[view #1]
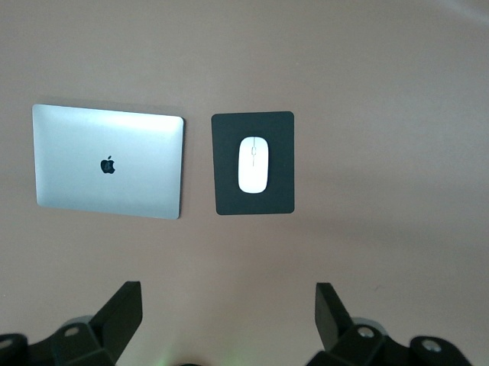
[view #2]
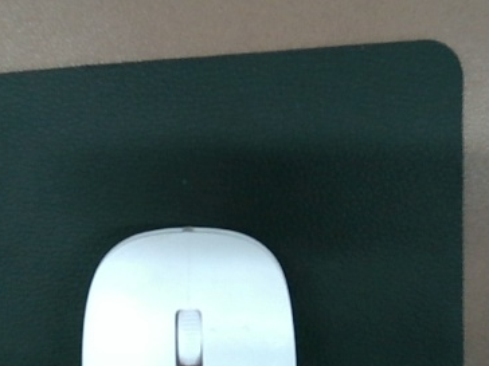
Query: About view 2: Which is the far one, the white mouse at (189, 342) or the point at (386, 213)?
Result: the point at (386, 213)
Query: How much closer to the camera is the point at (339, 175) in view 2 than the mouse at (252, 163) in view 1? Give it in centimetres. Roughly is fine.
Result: 43 cm
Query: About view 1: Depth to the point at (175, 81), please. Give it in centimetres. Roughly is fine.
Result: approximately 58 cm
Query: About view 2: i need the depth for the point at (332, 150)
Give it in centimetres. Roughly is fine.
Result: approximately 16 cm
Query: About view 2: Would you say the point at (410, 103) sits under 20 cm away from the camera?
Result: yes
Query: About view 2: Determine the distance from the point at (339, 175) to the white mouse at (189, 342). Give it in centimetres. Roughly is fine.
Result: approximately 7 cm
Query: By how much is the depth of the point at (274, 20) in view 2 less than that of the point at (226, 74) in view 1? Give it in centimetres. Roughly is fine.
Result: 42 cm
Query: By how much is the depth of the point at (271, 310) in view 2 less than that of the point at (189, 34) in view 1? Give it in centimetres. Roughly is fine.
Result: 42 cm
